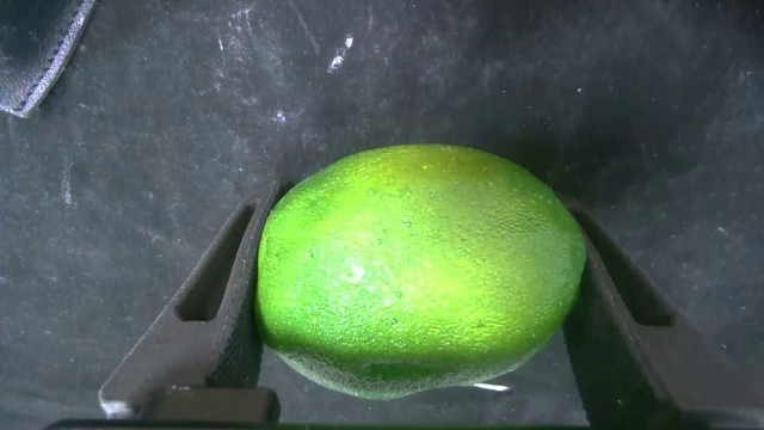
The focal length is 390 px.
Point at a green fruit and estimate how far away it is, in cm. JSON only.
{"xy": [417, 269], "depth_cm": 7.4}
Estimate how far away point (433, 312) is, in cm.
7.3
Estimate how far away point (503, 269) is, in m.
0.08
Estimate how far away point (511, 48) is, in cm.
9.7
